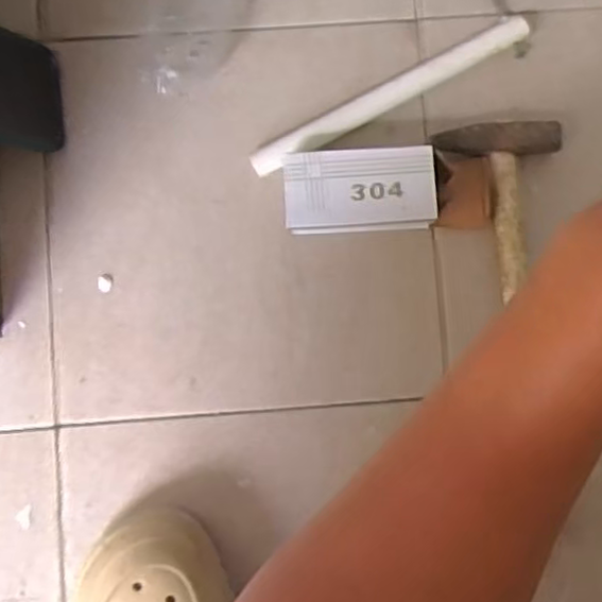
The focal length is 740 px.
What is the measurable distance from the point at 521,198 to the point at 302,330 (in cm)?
20.1

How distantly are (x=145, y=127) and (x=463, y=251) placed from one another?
0.262m

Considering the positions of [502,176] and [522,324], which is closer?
[522,324]

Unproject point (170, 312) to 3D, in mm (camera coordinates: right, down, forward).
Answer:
(-98, 8, 571)

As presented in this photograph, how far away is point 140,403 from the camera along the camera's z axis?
0.574 meters

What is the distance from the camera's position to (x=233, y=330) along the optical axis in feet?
1.882

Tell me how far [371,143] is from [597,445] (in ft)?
1.121

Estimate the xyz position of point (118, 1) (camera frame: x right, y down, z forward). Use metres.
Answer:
(-0.139, -0.229, 0.557)

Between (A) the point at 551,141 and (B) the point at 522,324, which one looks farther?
(A) the point at 551,141

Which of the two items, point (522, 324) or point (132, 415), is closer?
point (522, 324)

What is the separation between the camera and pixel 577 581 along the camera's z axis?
55.4cm

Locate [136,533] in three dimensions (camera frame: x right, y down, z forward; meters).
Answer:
(-0.112, 0.159, 0.532)

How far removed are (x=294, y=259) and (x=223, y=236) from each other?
58 mm

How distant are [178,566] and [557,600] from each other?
28.4 cm

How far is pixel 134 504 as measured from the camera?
0.569 meters

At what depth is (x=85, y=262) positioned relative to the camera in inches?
22.79

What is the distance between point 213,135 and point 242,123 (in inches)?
0.94

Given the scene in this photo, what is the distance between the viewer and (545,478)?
0.268 meters

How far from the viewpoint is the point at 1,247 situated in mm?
582

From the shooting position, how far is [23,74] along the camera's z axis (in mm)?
533

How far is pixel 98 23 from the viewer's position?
1.830ft
